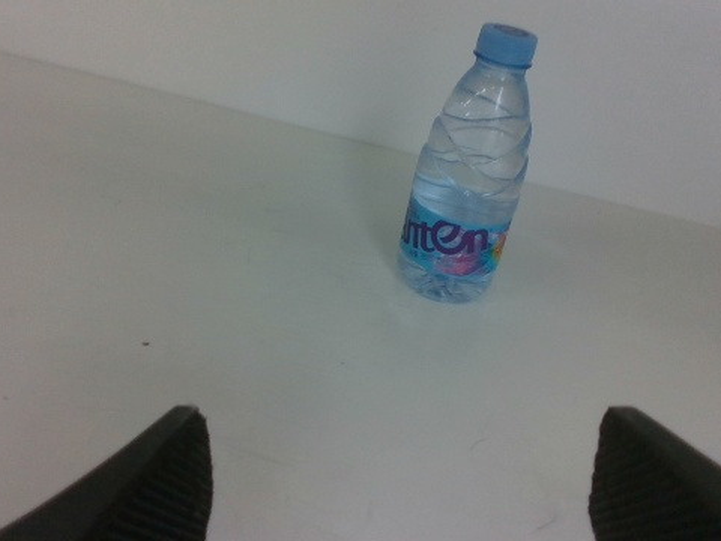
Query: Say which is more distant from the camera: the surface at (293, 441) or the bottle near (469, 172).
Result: the bottle near (469, 172)
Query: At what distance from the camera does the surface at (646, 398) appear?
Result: about 385 millimeters
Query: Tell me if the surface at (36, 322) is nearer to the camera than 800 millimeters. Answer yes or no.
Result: yes
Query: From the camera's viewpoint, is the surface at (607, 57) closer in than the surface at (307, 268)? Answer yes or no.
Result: no
